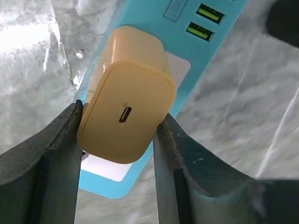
Input: From the camera, how far is the tan plug at (126, 95)?
Output: 4.7 in
